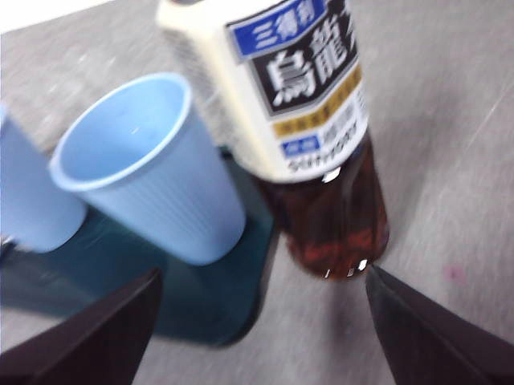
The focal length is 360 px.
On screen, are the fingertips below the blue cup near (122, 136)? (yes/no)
yes
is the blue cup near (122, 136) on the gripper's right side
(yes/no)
no
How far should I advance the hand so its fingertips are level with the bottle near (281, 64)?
0.6cm
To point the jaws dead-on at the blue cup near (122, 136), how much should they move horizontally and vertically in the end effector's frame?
left: 9.1cm / up: 2.0cm
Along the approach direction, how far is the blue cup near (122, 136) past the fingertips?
12.6cm
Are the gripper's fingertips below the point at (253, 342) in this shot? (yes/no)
no
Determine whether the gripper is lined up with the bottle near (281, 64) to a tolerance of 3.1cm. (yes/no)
no
